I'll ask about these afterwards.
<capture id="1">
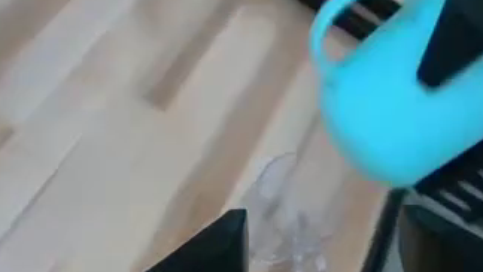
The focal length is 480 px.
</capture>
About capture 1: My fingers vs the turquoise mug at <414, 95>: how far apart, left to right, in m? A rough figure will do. 0.06 m to the right
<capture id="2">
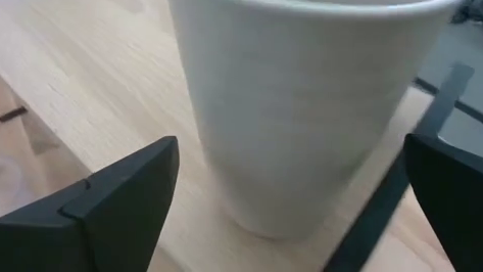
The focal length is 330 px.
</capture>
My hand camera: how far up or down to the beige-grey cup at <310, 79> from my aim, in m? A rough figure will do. 0.03 m up
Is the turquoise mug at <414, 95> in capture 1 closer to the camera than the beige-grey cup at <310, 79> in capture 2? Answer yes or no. no
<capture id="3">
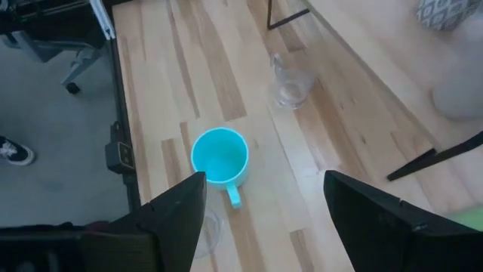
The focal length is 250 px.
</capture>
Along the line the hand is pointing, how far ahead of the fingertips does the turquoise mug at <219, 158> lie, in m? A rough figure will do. around 0.29 m
